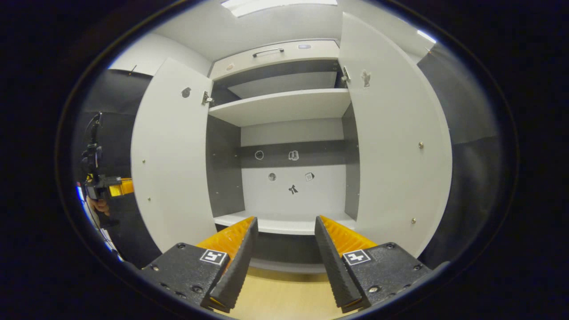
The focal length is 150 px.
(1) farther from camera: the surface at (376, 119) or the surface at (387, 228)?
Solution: The surface at (376, 119).
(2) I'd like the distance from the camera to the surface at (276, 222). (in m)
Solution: 0.475 meters.
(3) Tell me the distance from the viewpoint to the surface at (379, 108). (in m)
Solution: 0.180 meters.
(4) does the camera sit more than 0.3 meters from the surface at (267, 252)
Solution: Yes.
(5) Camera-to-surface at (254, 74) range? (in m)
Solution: 0.425 meters.
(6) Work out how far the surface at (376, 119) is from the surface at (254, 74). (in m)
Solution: 0.457 meters.
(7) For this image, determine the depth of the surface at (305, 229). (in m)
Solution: 0.376 meters.
